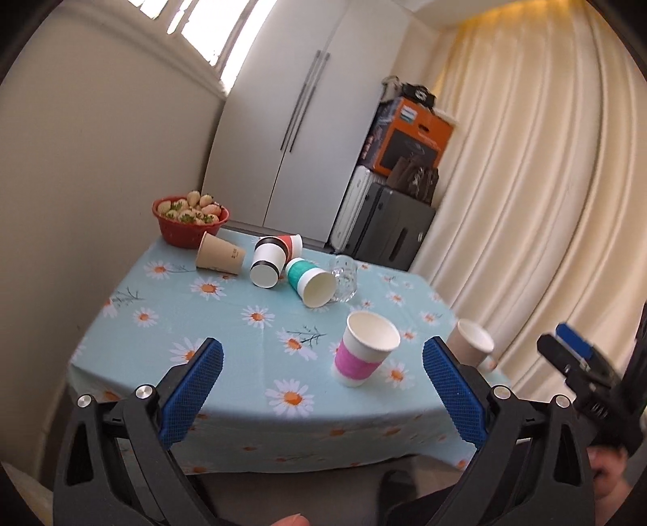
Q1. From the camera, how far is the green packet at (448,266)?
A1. No green packet in view, so I can't say.

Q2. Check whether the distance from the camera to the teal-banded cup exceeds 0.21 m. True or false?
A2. true

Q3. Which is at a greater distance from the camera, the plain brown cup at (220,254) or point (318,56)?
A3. Out of the plain brown cup at (220,254) and point (318,56), the one further from the camera is point (318,56).

